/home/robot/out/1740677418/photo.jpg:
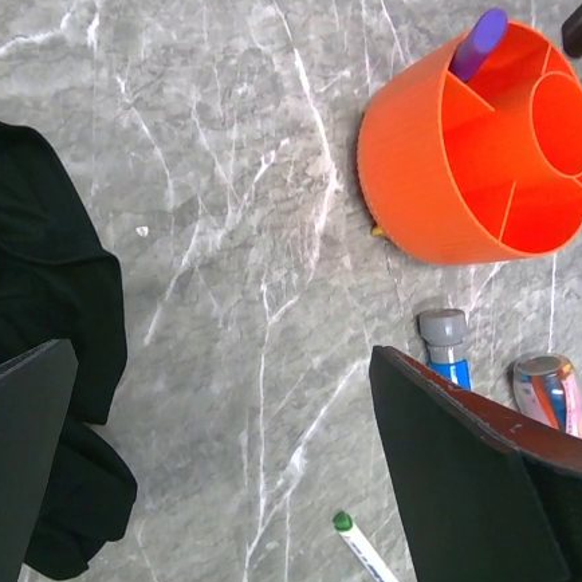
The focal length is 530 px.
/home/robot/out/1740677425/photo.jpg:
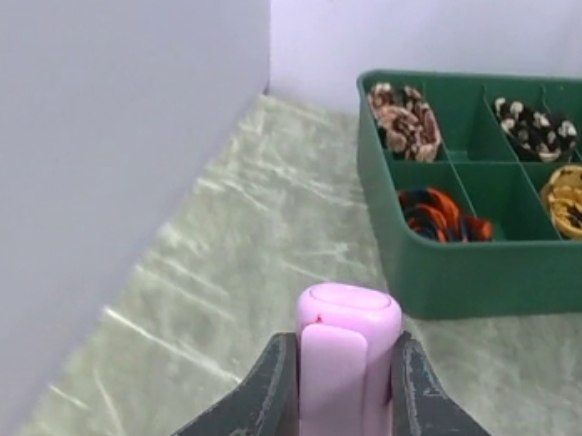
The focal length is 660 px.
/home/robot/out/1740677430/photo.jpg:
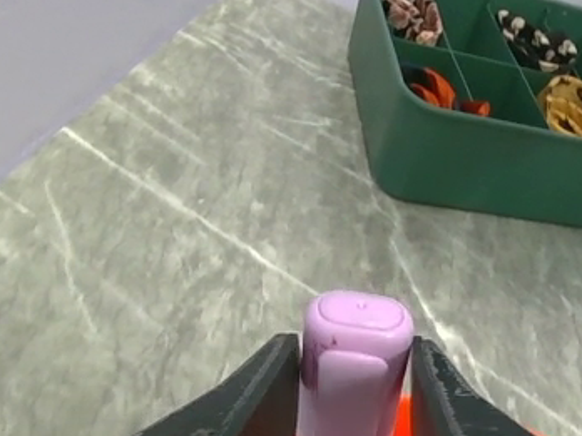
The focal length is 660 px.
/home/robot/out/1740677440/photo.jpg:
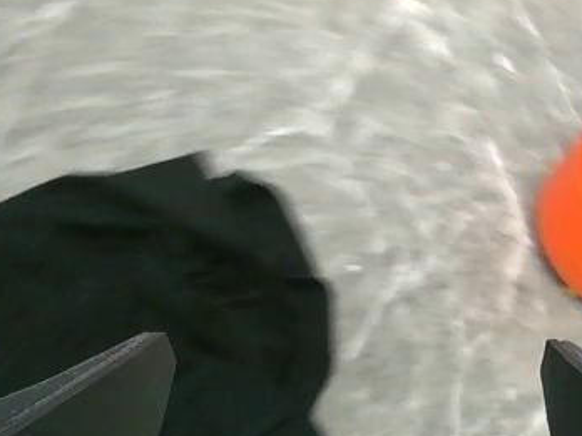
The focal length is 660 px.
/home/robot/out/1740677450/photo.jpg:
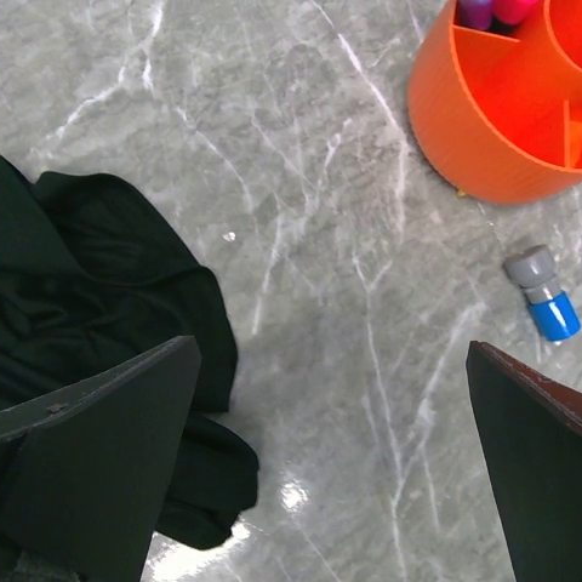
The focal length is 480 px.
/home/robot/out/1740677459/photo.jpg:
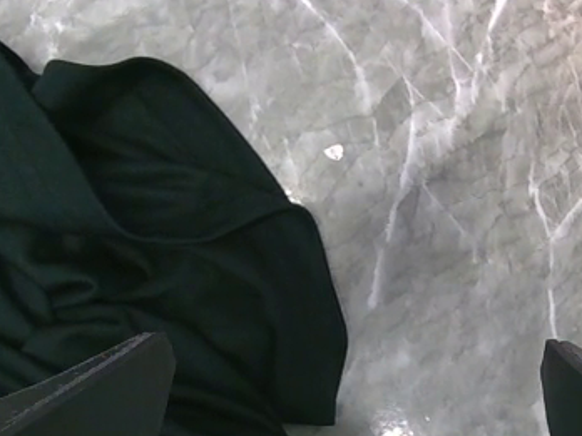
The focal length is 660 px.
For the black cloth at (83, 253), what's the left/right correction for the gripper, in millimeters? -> Left 104 millimeters.
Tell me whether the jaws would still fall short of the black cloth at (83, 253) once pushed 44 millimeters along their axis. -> Yes.
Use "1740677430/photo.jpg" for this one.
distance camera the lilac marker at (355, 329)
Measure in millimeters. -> ~140 millimeters.
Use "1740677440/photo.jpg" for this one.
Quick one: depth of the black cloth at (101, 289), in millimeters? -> ~358 millimeters.
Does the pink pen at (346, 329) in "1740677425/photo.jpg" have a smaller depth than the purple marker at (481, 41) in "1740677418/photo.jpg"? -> Yes.
